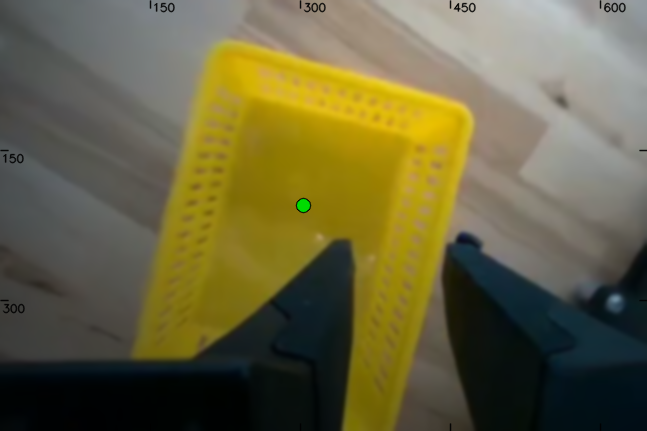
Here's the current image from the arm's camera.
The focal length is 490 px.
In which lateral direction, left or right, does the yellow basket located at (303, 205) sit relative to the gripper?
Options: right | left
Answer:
left
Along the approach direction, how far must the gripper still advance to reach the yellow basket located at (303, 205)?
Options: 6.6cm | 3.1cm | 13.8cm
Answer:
13.8cm
